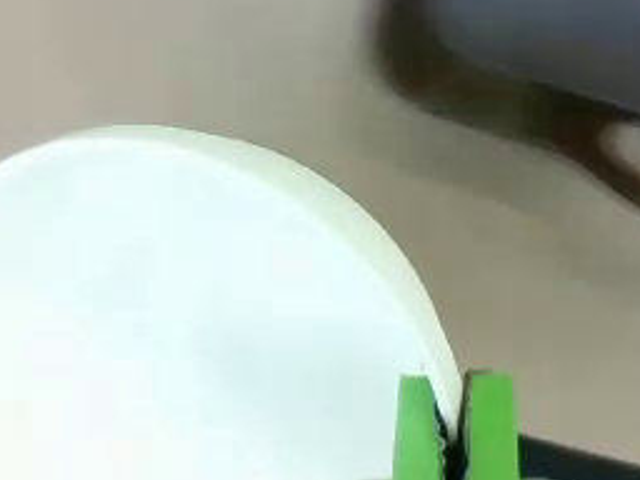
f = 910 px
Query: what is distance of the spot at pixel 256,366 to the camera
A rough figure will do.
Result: 18cm
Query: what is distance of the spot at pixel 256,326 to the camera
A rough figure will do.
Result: 17cm
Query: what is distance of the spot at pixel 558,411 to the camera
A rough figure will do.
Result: 39cm
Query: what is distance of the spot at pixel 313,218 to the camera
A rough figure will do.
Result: 16cm
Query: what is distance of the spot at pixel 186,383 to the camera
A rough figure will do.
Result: 18cm
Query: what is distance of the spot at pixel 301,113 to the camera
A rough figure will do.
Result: 37cm
